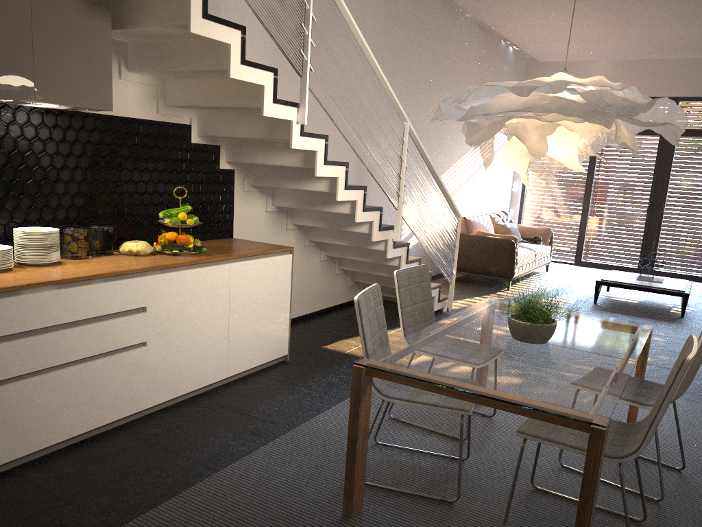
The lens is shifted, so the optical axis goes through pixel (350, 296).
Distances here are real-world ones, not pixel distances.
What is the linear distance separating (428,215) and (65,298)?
3.59 m

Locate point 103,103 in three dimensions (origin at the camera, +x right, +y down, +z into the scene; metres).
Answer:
(-1.32, -1.03, 3.25)

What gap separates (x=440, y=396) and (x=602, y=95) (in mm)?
1498

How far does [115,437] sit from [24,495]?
0.63m

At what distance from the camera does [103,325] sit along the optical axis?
318 cm

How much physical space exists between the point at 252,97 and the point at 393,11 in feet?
11.4

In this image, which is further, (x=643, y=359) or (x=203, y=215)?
(x=203, y=215)

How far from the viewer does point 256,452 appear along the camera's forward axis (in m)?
3.20

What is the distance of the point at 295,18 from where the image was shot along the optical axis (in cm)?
358

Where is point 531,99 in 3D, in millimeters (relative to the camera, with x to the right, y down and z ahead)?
(764, -833, 2567)

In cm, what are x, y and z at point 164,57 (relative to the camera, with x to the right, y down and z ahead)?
(-110, -141, 356)

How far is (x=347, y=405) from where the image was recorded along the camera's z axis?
12.8 ft

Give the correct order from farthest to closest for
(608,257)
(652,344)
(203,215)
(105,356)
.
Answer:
(608,257), (652,344), (203,215), (105,356)

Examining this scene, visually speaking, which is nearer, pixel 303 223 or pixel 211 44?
pixel 211 44

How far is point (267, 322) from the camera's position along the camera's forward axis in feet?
14.4

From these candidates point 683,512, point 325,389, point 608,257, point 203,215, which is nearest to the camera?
point 683,512

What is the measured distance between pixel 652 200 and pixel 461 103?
854 centimetres

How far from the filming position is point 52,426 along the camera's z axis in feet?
9.88

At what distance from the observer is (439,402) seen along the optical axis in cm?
283

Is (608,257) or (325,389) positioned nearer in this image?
(325,389)

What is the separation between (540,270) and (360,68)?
21.8 ft

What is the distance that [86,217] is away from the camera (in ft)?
12.0

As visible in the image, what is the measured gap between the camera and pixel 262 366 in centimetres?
449
